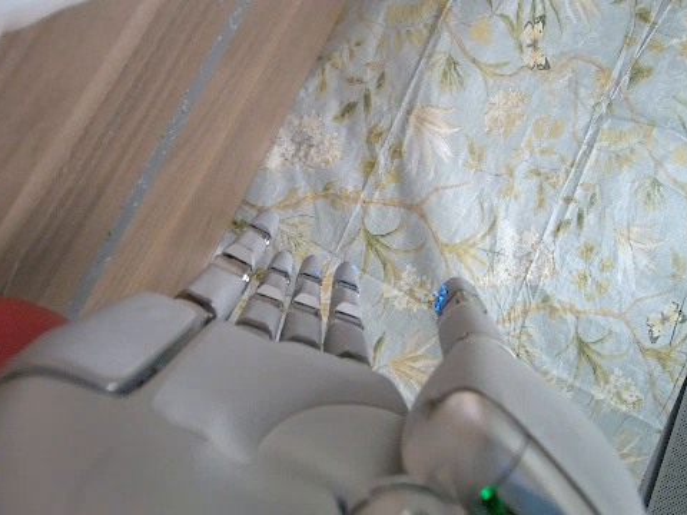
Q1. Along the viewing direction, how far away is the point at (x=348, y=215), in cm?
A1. 53.7 cm

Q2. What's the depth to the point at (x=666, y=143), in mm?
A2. 623 mm

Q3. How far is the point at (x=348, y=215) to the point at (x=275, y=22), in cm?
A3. 26.8 cm

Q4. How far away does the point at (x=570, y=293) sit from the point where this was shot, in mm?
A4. 601 mm

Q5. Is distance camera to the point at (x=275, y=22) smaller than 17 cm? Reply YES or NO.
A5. NO

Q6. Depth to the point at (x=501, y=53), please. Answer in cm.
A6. 56.8 cm

